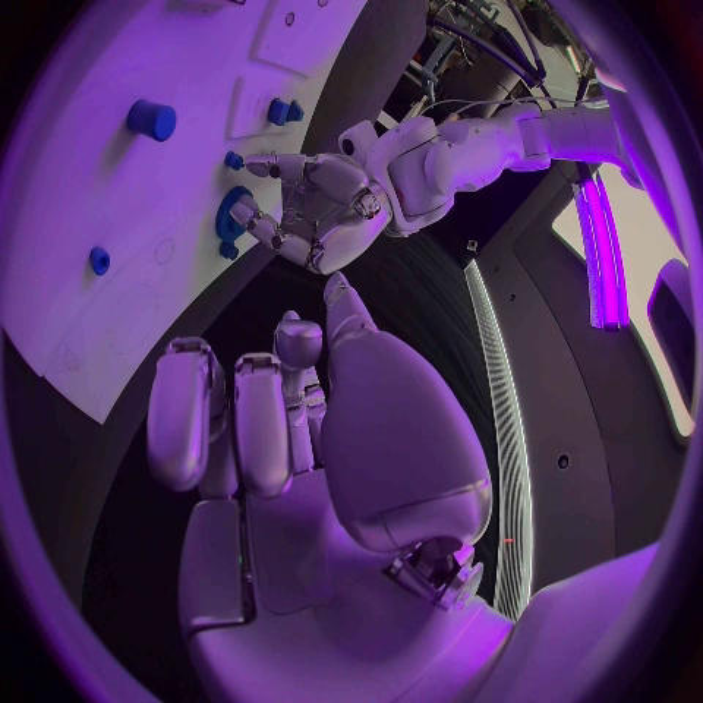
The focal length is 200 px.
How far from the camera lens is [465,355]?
135.4 cm

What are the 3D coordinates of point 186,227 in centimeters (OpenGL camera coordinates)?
(-15.9, 9.9, -14.6)

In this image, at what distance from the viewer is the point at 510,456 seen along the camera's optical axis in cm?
97.4

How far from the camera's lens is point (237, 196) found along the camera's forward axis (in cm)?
18.4

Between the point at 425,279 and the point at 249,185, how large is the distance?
1.633 meters

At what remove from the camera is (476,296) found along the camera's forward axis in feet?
7.287

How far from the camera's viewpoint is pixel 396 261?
141.2 cm

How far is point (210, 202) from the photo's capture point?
15.9 centimetres

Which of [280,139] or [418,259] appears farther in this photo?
[418,259]

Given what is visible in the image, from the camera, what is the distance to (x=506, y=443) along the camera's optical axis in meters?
1.046

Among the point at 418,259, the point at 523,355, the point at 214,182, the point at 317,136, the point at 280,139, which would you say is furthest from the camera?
the point at 418,259

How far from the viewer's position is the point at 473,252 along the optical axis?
2616mm

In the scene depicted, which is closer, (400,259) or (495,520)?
(495,520)

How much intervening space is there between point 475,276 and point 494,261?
343 mm

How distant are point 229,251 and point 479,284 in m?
2.913

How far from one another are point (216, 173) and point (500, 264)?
2.981m

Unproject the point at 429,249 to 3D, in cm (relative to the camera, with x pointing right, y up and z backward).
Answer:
(102.8, 99.0, -216.7)

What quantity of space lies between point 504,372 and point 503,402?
9.40 inches

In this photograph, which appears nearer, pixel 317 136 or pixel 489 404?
pixel 317 136

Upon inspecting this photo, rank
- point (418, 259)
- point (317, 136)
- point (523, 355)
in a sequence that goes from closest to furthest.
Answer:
point (317, 136)
point (523, 355)
point (418, 259)

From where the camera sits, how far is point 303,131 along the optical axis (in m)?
0.225

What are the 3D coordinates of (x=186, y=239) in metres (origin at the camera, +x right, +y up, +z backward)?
(-0.165, 0.093, -0.154)

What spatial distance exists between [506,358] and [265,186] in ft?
6.355
